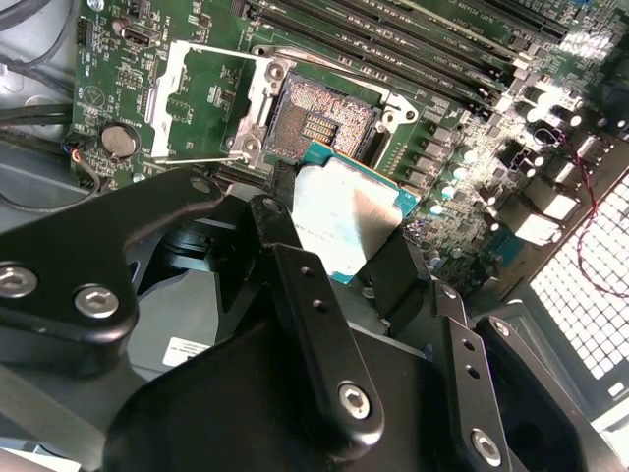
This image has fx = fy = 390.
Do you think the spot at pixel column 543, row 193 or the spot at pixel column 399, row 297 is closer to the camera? the spot at pixel column 399, row 297
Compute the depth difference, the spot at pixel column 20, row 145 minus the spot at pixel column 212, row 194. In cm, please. ~15.4 centimetres
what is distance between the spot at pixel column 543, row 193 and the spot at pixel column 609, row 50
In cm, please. ~8.4 centimetres
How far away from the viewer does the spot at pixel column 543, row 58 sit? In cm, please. ~21.5 centimetres
